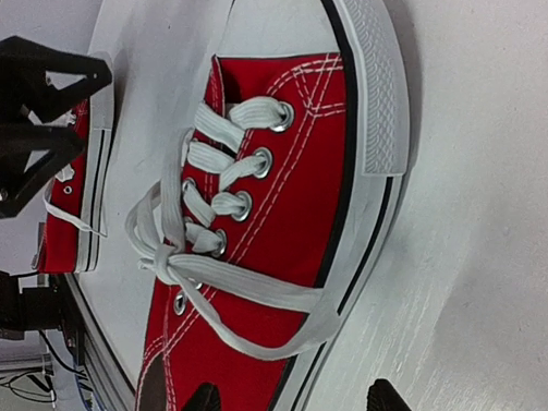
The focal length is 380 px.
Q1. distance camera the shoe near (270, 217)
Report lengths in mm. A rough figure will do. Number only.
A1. 118

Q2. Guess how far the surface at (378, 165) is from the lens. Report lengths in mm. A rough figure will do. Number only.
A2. 113

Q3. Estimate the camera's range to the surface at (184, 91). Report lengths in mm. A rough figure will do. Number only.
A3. 256

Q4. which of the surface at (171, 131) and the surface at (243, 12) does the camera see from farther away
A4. surface at (171, 131)

